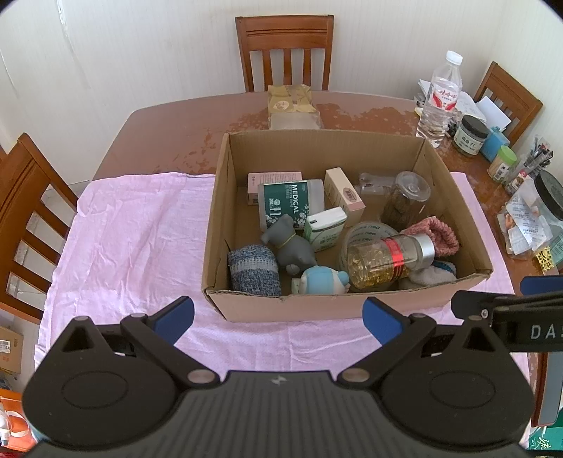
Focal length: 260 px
Q: depth from camera for the spot at pixel x=164, y=284
A: About 0.310 meters
Q: distance the spot at pixel x=224, y=361 and the spot at pixel x=151, y=154
A: About 0.406 meters
Q: Now find how far the spot at pixel x=498, y=198 is from the spot at pixel x=385, y=183.
A: About 0.312 meters
Q: Estimate the camera's range to the spot at pixel x=385, y=183.
A: About 0.341 meters
Q: Which of the spot at pixel x=151, y=154 and the spot at pixel x=396, y=247 is at the front, depth-wise?
A: The spot at pixel x=396, y=247
Q: How much more remote from the camera is the spot at pixel x=498, y=198 than the spot at pixel x=224, y=361?
A: About 0.135 meters
Q: i need the depth for the spot at pixel x=359, y=117
A: About 0.515 meters
Q: What is the Euclidean distance between the spot at pixel x=396, y=247 and the spot at pixel x=164, y=284?
A: About 0.275 meters
